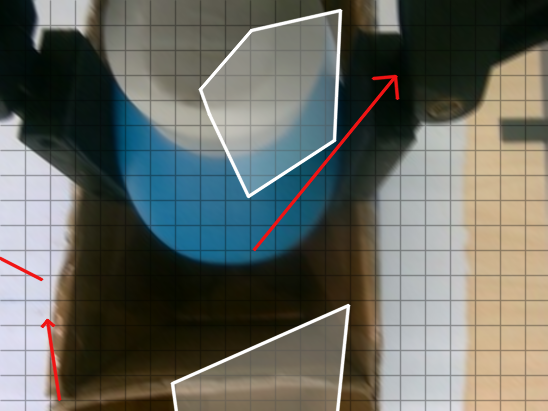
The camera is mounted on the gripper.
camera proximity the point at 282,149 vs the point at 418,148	The point at 282,149
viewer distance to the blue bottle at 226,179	7.7 centimetres
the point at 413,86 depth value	6.2 centimetres
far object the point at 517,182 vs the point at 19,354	The point at 517,182
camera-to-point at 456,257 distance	27.9 centimetres
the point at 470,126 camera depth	30.5 centimetres
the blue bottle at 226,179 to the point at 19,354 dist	25.4 centimetres
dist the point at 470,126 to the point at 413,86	28.3 centimetres
